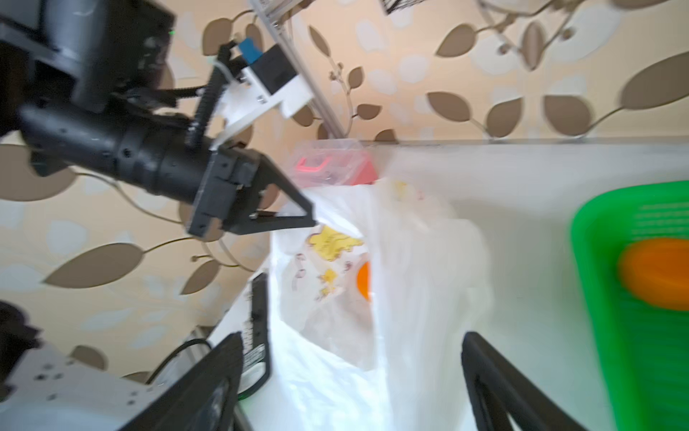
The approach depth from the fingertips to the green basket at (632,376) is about 3.5 inches.
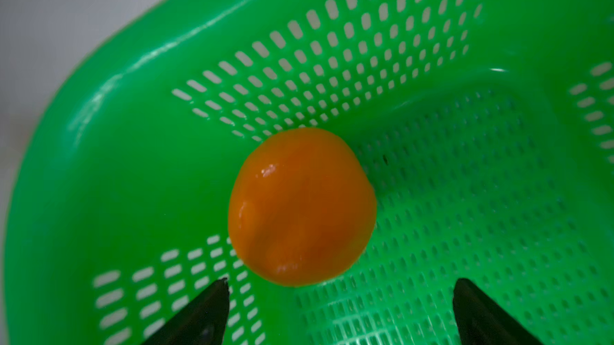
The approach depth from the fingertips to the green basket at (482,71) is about 3.4 inches.
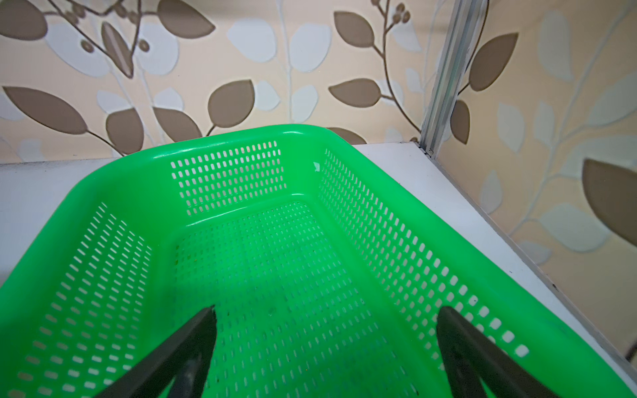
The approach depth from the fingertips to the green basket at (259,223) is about 7.5 inches.
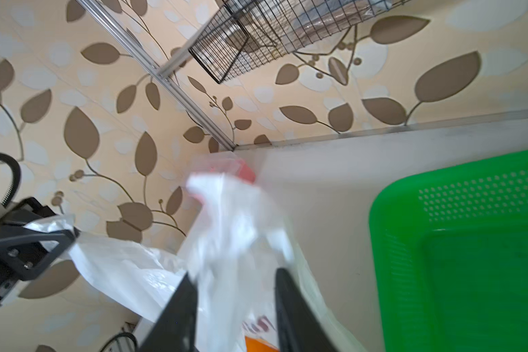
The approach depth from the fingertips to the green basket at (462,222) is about 7.9 inches.
